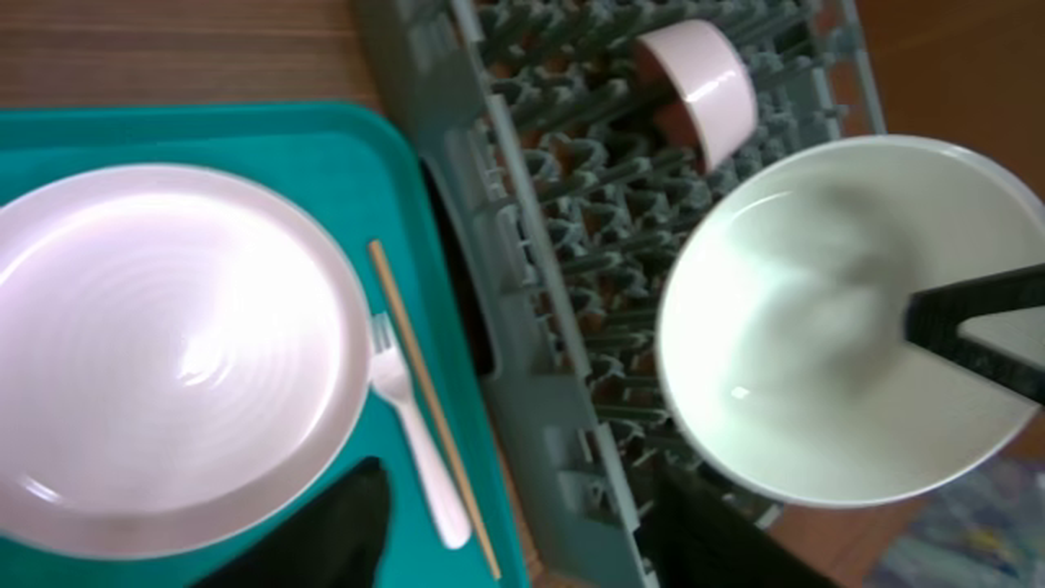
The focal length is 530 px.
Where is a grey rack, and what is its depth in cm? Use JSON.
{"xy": [564, 231], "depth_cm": 39.3}
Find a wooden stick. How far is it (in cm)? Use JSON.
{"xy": [376, 247], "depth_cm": 33.0}
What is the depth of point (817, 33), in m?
0.562
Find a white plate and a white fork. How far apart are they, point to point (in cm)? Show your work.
White plate: at (186, 327), depth: about 27.2 cm
White fork: at (389, 374), depth: about 32.5 cm
Gap across the image: about 9.7 cm
Depth gap = 32.5 - 27.2 = 5.3 cm
Distance = sqrt(gap across the image^2 + depth gap^2) = sqrt(9.7^2 + 5.3^2) = 11.1 cm
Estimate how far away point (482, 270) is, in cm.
32.8
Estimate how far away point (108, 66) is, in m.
0.272
